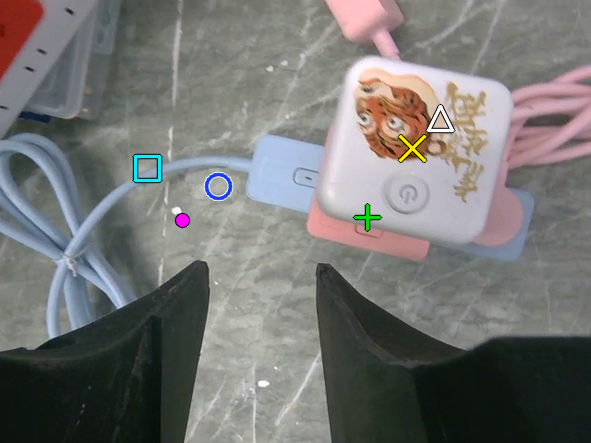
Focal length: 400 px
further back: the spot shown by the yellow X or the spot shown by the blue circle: the spot shown by the blue circle
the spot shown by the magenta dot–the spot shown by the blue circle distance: 37 millimeters
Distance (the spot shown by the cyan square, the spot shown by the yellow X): 218 millimeters
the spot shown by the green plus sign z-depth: 136 millimeters
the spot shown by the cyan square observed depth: 292 millimeters
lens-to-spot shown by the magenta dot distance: 292 millimeters
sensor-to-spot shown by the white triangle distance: 133 millimeters
